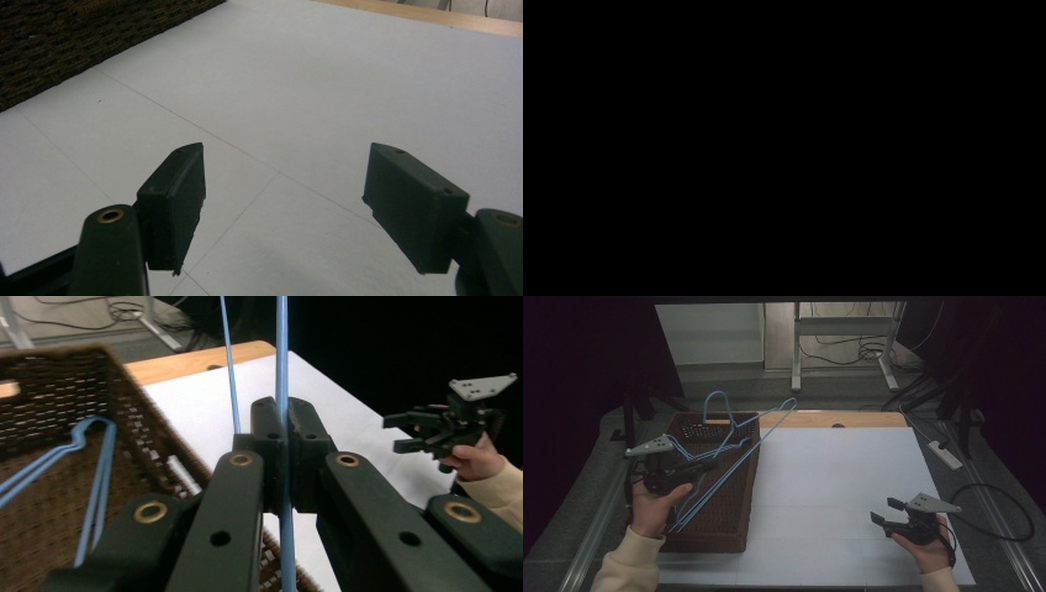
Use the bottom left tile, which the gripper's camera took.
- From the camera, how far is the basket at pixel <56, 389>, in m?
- 0.302 metres.
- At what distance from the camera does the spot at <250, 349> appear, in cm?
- 72.6 centimetres.
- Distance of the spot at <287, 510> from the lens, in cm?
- 10.0 centimetres.
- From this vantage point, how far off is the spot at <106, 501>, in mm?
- 301 millimetres.
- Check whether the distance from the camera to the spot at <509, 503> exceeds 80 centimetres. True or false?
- False.
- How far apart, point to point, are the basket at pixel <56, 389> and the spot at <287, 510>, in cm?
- 32.8 centimetres.
